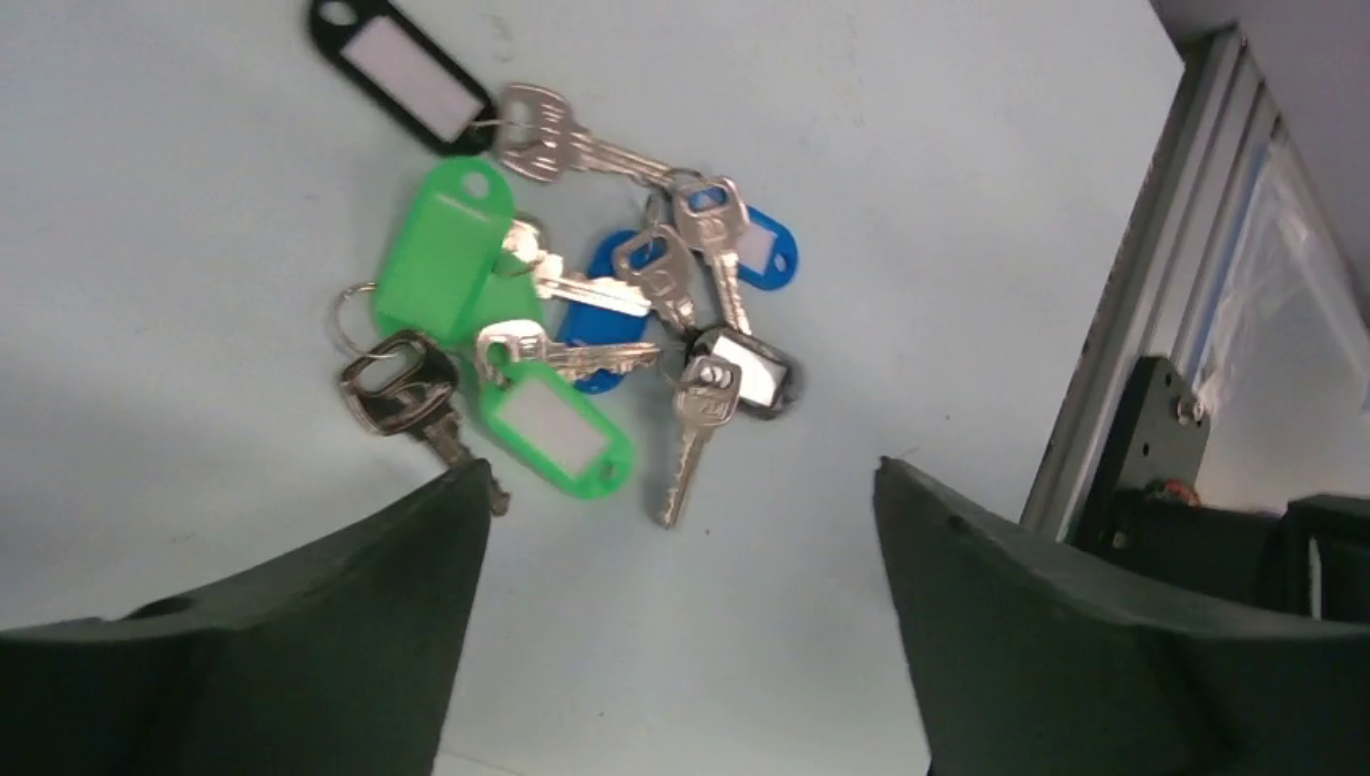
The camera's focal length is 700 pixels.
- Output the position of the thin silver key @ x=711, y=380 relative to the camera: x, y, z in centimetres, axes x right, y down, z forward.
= (0.6, -0.2, 19.8)
